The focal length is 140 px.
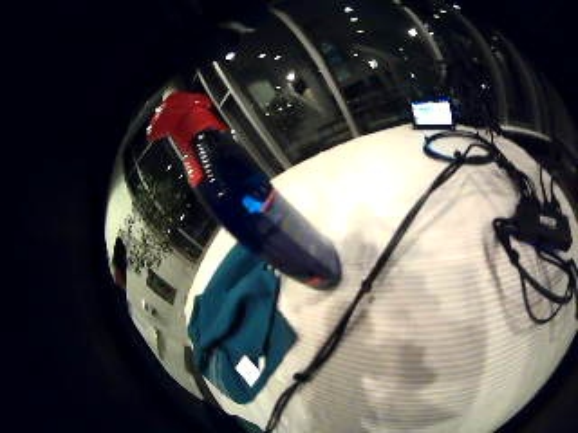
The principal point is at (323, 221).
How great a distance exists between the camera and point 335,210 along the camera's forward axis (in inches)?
9.85

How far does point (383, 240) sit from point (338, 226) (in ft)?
0.255

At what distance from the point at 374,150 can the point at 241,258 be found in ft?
1.405

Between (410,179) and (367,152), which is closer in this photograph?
(410,179)

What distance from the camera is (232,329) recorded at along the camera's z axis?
0.530ft

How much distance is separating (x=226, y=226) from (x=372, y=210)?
189 mm

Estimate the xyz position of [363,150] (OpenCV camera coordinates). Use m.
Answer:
(0.123, -0.214, 0.375)

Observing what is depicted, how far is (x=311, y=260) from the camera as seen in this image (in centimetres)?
12.8

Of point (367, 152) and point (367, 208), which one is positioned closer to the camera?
point (367, 208)

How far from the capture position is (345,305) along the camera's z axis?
0.436ft

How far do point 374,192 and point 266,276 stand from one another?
0.237 m

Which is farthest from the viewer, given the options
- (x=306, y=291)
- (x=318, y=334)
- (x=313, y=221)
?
(x=313, y=221)

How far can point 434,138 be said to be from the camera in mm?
224

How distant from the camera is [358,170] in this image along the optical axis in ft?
1.007

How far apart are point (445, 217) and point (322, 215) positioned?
0.198 meters

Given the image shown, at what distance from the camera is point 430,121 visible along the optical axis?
0.254 meters

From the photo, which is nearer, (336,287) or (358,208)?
(336,287)

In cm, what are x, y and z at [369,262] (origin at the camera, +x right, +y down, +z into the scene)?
(5.4, 4.9, 15.3)

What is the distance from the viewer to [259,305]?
0.179m

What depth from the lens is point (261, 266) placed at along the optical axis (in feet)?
0.779

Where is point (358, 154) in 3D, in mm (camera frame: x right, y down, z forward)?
(105, -200, 374)

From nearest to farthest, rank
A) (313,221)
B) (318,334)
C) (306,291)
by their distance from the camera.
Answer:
(318,334)
(306,291)
(313,221)

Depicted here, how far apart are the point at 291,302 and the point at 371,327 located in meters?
0.107
